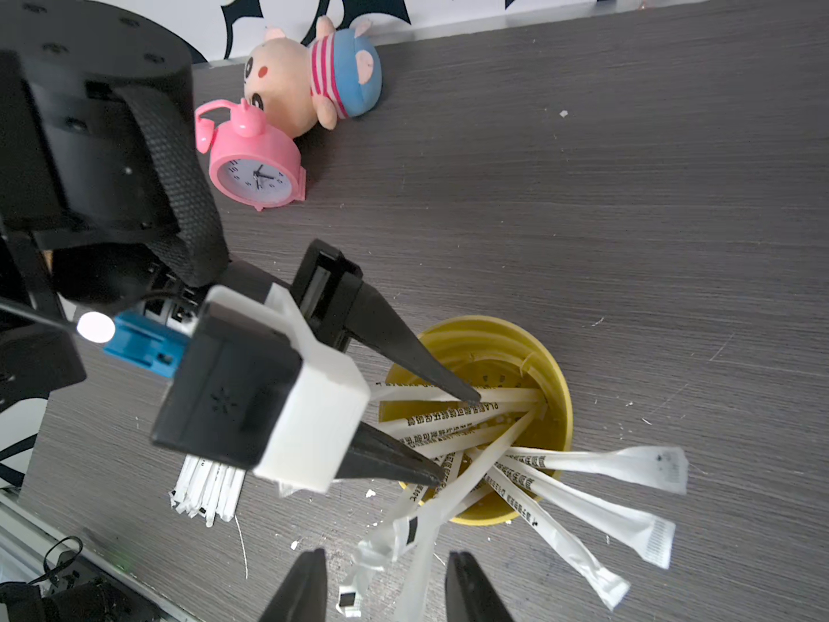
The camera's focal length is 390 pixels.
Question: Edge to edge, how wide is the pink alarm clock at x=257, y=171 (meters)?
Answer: Maybe 0.094 meters.

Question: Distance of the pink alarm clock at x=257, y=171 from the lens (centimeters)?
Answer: Close to 45.8 centimeters.

